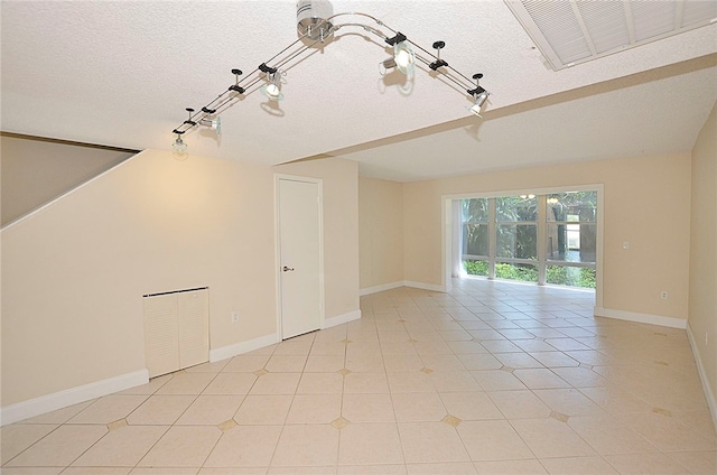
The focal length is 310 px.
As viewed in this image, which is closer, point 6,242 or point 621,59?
point 621,59

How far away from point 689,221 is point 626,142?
5.22 feet

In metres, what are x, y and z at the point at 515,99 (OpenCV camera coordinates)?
(0.96, -0.84, 1.87)

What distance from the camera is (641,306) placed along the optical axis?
15.1 ft

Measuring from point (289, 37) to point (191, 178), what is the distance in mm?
2500

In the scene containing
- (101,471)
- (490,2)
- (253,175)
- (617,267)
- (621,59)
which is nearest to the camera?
(490,2)

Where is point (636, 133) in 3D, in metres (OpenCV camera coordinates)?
(3.09, -1.15, 3.41)

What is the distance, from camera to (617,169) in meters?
4.80

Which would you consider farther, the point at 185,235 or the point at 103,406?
the point at 185,235

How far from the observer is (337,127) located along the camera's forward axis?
7.79 ft

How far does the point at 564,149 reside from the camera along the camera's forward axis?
13.7 feet

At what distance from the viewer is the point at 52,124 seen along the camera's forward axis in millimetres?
2232

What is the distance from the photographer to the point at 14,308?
2.35 m

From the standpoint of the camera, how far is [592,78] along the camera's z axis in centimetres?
159

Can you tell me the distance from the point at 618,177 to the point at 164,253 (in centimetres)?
635

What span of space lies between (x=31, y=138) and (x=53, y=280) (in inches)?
54.5

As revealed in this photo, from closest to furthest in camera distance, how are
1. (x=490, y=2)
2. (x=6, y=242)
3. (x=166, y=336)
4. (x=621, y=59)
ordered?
1. (x=490, y=2)
2. (x=621, y=59)
3. (x=6, y=242)
4. (x=166, y=336)

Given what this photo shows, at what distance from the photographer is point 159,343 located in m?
3.07

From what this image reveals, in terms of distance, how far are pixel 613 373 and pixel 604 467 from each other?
5.07 feet

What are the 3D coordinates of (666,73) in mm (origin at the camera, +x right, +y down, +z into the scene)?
(1987, -1061, 1985)

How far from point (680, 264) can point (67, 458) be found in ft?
22.6

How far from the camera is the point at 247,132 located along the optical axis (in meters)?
2.51

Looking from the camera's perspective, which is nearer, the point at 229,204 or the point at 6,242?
the point at 6,242
